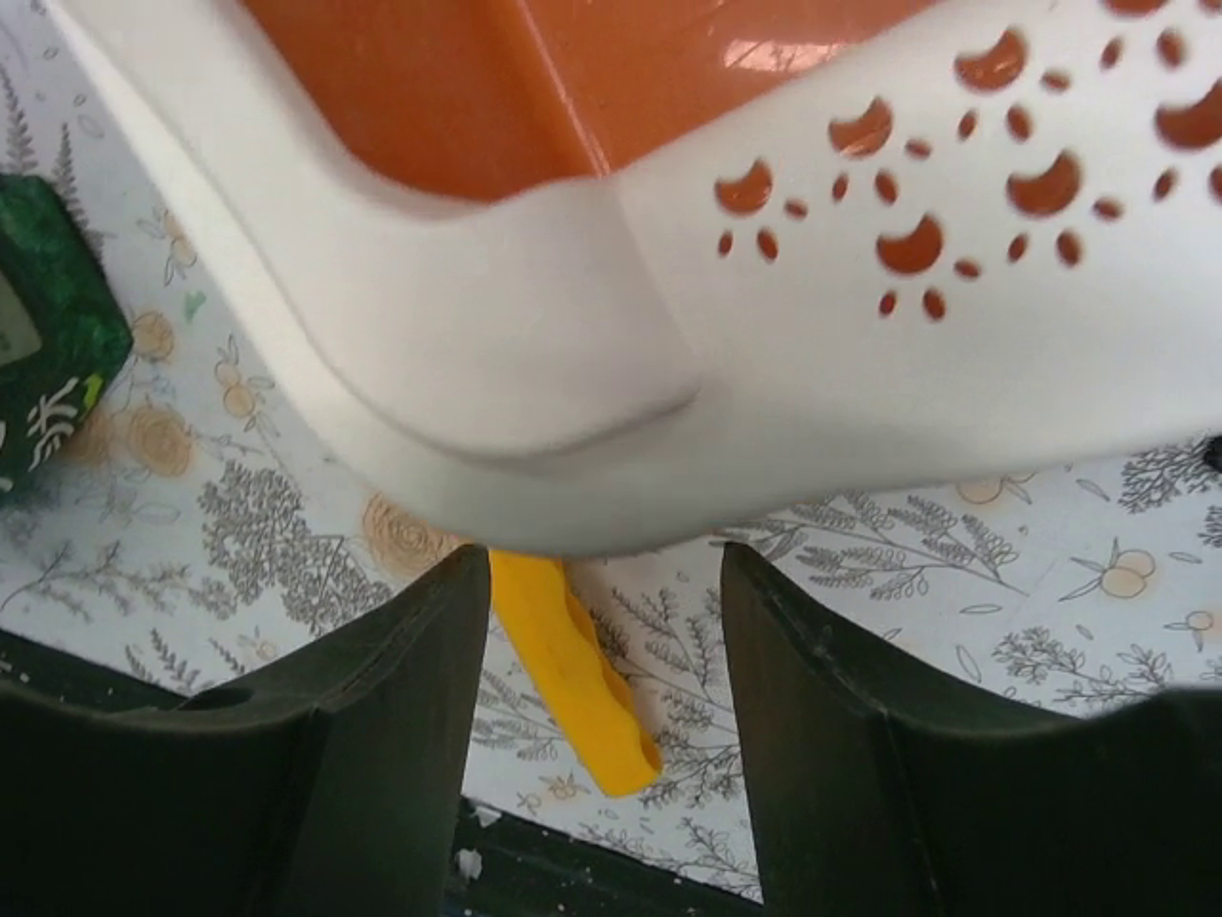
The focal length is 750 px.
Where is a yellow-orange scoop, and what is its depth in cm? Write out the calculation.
Pixel: (548, 629)
Edge pixels: (536, 686), (600, 651)
Size in pixels = sqrt((600 - 536)**2 + (686 - 651)**2) = 73 px
True size ~ 2.3 cm
Distance from the camera = focal length * true size / size in pixels = 750 * 2.3 / 73 = 23.6 cm
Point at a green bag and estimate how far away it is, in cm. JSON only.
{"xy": [65, 335], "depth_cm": 24.5}
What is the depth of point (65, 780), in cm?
3.9
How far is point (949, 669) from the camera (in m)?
0.227
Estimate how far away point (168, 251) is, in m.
0.250
